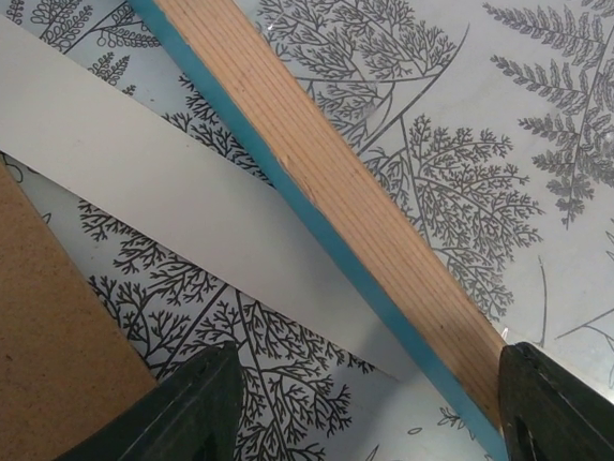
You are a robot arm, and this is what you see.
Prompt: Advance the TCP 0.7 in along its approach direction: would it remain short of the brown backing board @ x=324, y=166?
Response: Yep

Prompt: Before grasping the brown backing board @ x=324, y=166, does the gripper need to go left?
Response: Yep

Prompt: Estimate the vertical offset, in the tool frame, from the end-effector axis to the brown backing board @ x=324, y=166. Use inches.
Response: 1.3 in up

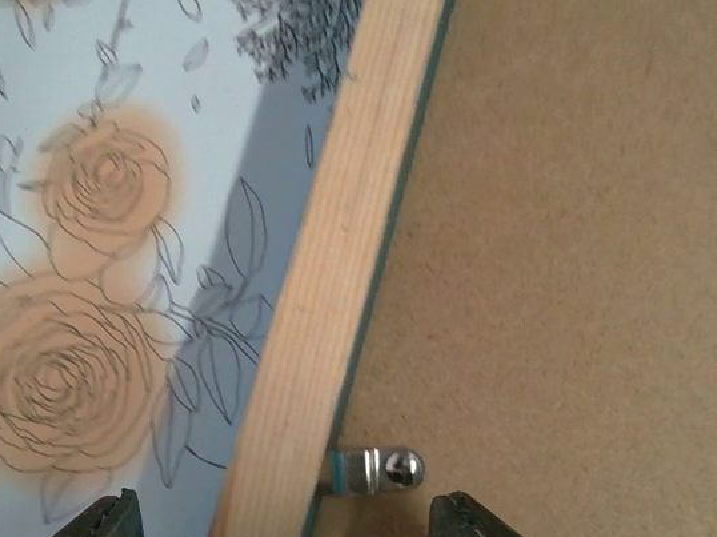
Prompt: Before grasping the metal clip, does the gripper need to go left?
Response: Nope

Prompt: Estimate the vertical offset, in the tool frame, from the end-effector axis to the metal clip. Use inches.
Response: 0.1 in up

